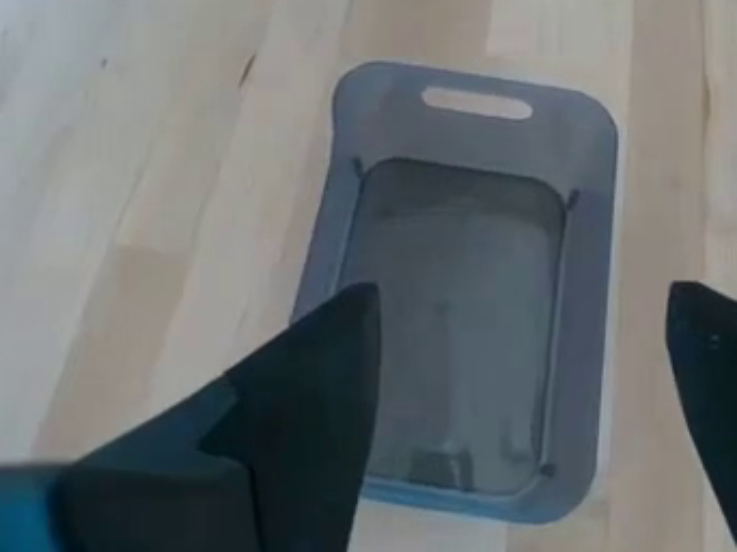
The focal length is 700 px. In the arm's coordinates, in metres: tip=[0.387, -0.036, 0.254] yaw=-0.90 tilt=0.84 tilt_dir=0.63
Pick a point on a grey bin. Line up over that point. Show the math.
Grey bin: pixel (462, 311)
Where the gripper would land: (459, 484)
Offset right in the picture ~ 0.001 m
Offset up in the picture ~ 0.088 m
Picture right, in the arm's axes = (cos(yaw), sin(yaw)) = (cos(-0.90), sin(-0.90)) = (0.622, -0.783)
Picture up, in the arm's axes = (-sin(yaw), cos(yaw)) = (0.783, 0.622)
Move = offset right * picture right + offset up * picture up = 0.001 * (0.622, -0.783) + 0.088 * (0.783, 0.622) = (0.070, 0.054) m
New position = tip + move = (0.387, -0.036) + (0.070, 0.054) = (0.457, 0.018) m
Distance to move = sqrt(0.070**2 + 0.054**2) = 0.088 m
Lined up already (within 0.02 m)? 0.088 >= 0.02, so no
